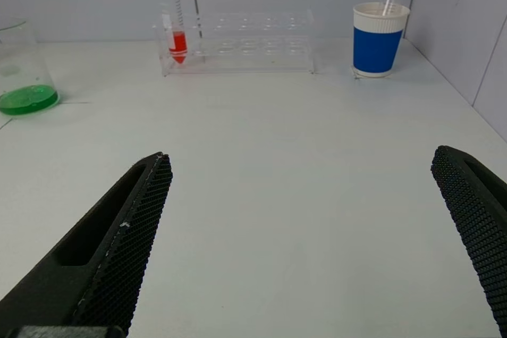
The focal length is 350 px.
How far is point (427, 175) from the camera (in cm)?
33.8
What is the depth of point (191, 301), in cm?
23.5
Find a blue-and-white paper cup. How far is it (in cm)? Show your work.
Position in the image: (377, 33)
Edge pixels: (381, 76), (382, 3)
Size in the image = sqrt((382 - 381)^2 + (76 - 3)^2) = 73 px
Real size: about 10.8 cm
Depth = focal length * real size / size in the image = 350 * 10.8 / 73 = 51.8 cm
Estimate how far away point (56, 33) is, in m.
0.672
